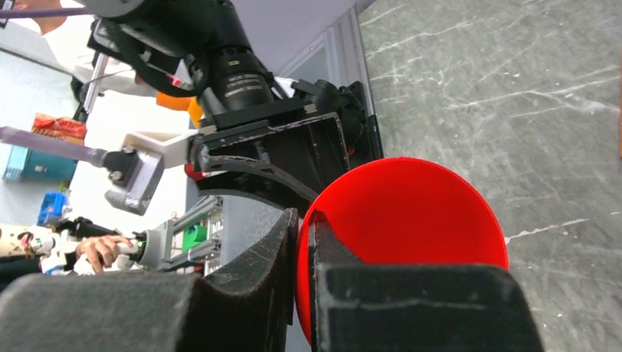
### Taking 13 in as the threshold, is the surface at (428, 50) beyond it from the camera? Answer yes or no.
yes

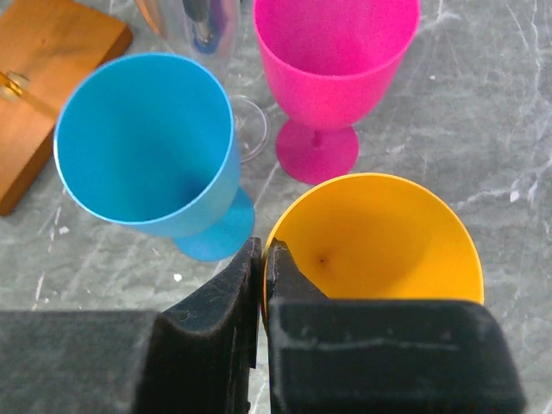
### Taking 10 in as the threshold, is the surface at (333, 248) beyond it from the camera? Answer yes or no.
no

